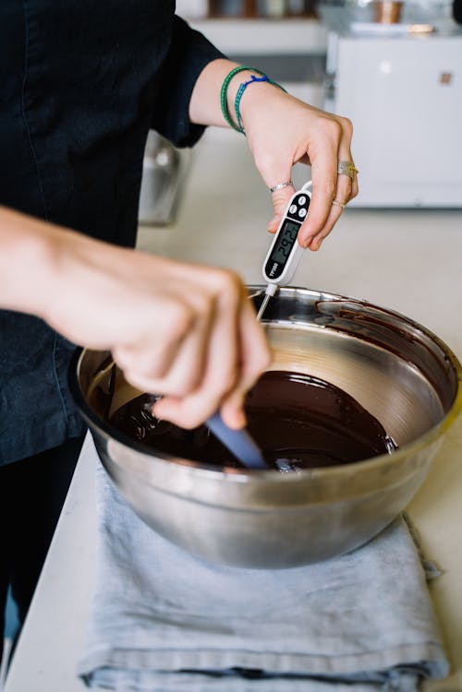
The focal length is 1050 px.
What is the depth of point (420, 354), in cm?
75.6
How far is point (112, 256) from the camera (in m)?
0.578
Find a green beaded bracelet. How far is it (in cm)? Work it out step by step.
Pixel: (225, 93)
Edge pixels: (226, 122), (239, 65)
Span in the image = sqrt((239 - 226)^2 + (122 - 65)^2) = 58 px
Real span: about 5.0 cm
Depth = focal length * real span / span in the image = 1050 * 5.0 / 58 = 90.5 cm
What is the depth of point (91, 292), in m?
0.567
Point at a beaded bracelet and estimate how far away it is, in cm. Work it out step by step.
Pixel: (239, 93)
Edge pixels: (225, 120), (253, 67)
Span in the image = sqrt((253 - 225)^2 + (120 - 67)^2) = 60 px
Real span: about 5.2 cm
Depth = focal length * real span / span in the image = 1050 * 5.2 / 60 = 91.0 cm
